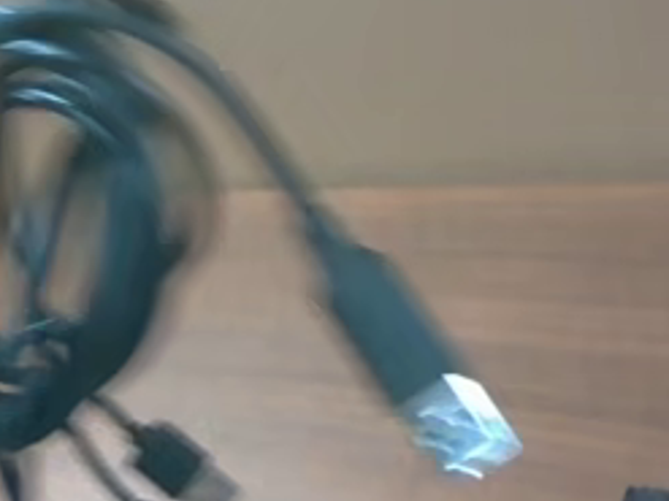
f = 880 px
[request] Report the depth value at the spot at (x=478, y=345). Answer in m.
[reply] Roughly 0.571 metres from the viewpoint.
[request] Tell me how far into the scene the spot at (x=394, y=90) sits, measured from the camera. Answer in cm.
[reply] Somewhere near 72.0 centimetres.
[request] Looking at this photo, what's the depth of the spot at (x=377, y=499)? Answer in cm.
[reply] Roughly 49.1 centimetres.
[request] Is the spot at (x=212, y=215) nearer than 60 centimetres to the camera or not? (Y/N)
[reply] N.
